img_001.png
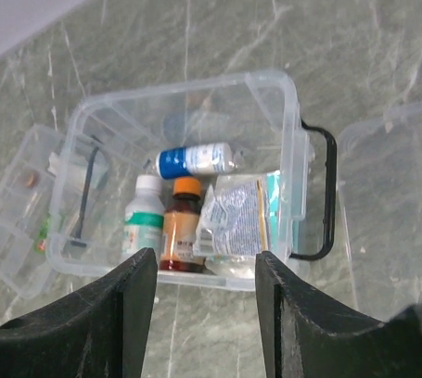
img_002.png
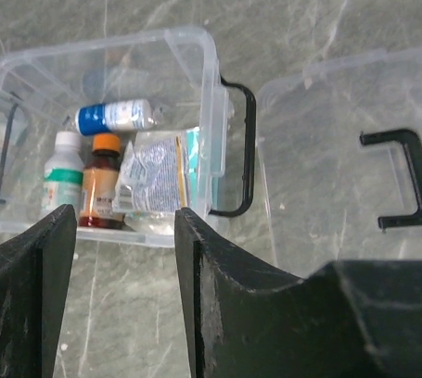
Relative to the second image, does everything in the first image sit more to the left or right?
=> right
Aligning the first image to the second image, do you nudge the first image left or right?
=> left
